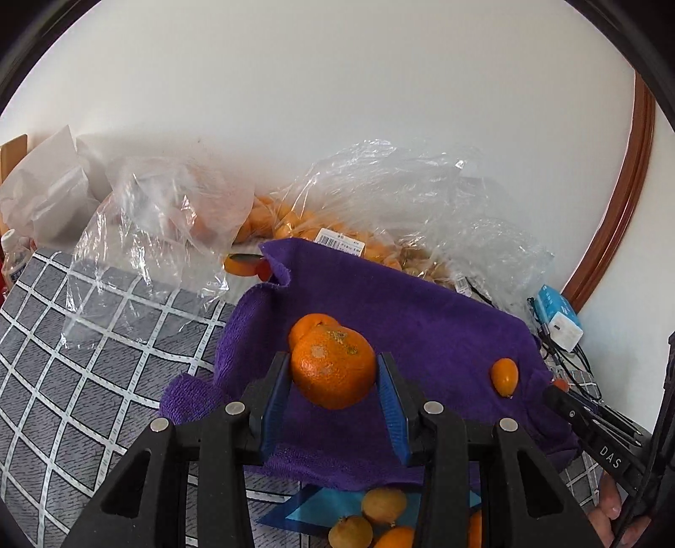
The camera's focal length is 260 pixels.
Tell me how wide the large orange mandarin near (333, 369) is. [millimetres]
37 millimetres
Of the kumquat near (504, 376) and the purple towel near (422, 321), which lies nearer to the camera?
the kumquat
